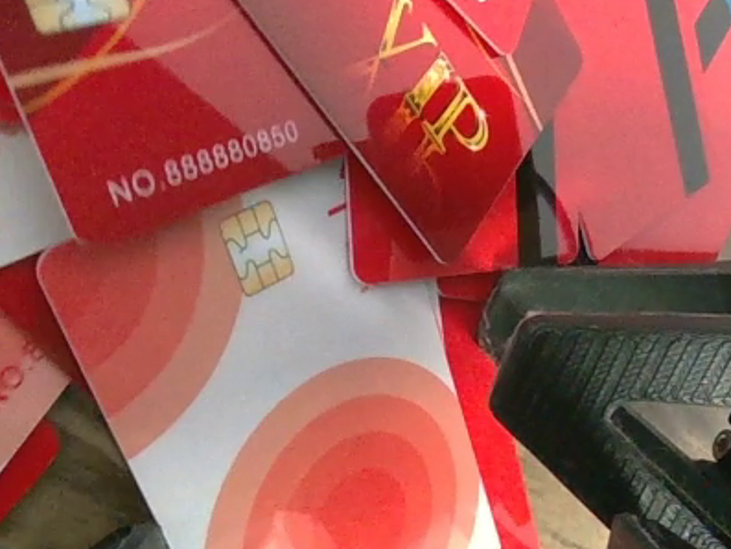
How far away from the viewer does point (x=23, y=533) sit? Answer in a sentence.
The depth is 8.8cm.
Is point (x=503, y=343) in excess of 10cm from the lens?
Yes
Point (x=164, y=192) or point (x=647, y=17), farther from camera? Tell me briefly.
Point (x=647, y=17), I'd say.
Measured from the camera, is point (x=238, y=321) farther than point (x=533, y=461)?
No
